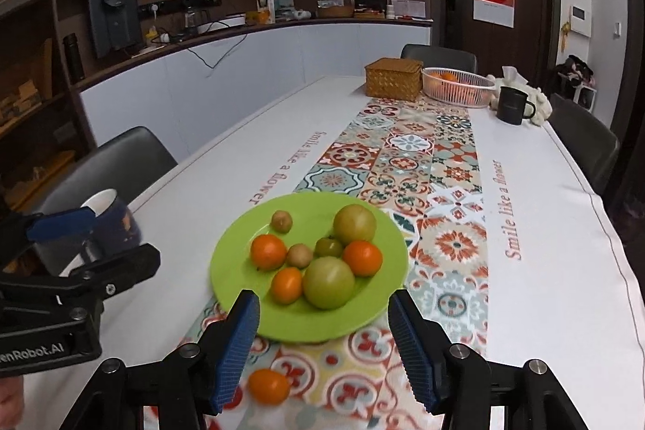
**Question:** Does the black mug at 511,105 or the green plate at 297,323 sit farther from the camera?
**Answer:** The black mug

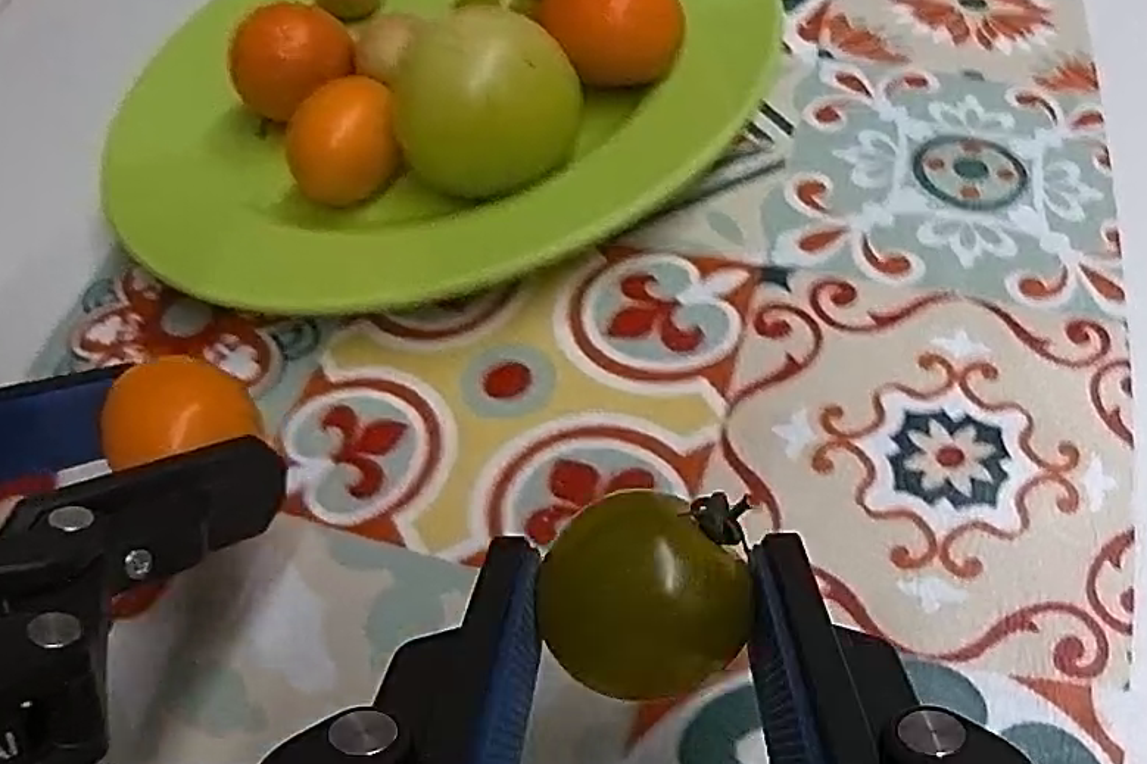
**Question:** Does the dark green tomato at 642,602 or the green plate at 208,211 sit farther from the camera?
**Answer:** The green plate

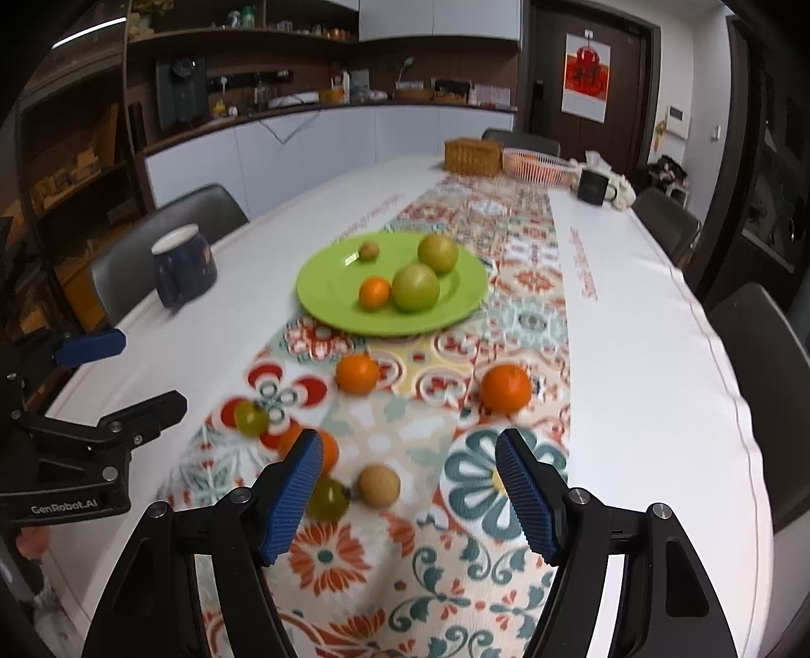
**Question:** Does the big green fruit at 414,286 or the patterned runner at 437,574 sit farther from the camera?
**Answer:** The big green fruit

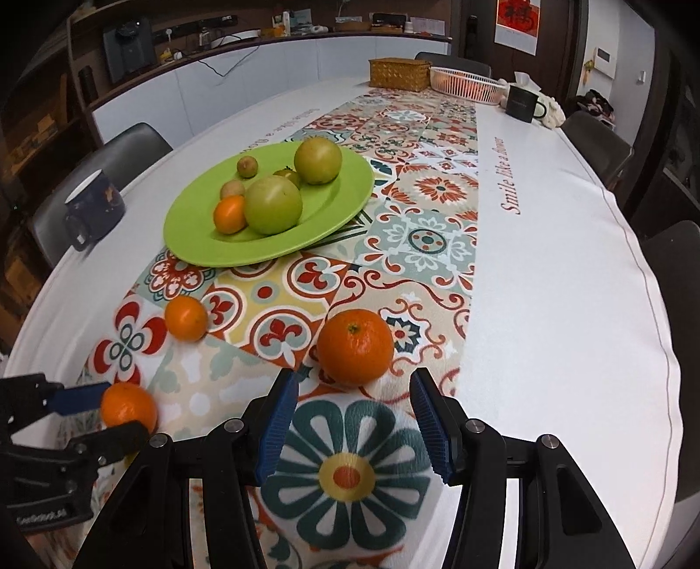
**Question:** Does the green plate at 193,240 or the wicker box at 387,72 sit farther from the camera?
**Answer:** The wicker box

